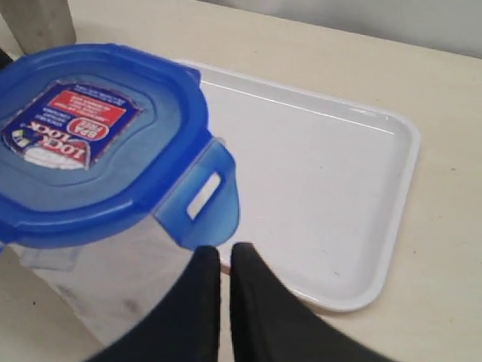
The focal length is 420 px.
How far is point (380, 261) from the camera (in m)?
0.302
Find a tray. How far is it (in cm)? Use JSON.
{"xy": [327, 163], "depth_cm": 37.4}
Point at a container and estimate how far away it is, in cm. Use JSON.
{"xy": [83, 150], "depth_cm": 13.1}
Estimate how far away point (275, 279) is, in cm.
9.3
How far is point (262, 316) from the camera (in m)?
0.077
